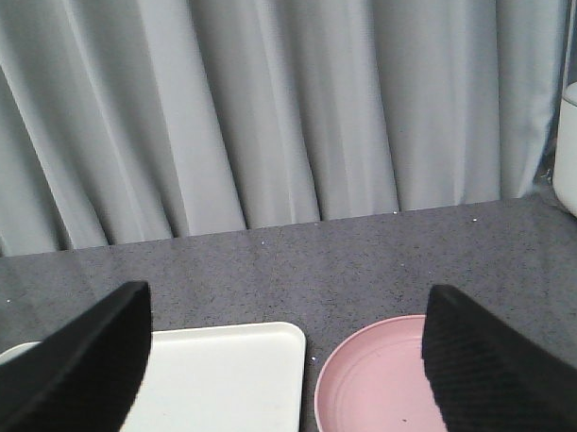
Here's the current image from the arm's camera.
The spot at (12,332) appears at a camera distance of 64.9 cm.
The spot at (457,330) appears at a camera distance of 10.0 cm.
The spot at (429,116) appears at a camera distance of 71.0 cm.
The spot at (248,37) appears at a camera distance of 66.1 cm.
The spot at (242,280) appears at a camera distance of 66.5 cm.
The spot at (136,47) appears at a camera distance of 68.5 cm.
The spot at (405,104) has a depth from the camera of 70.2 cm.
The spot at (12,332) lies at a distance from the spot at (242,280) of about 31.7 cm.
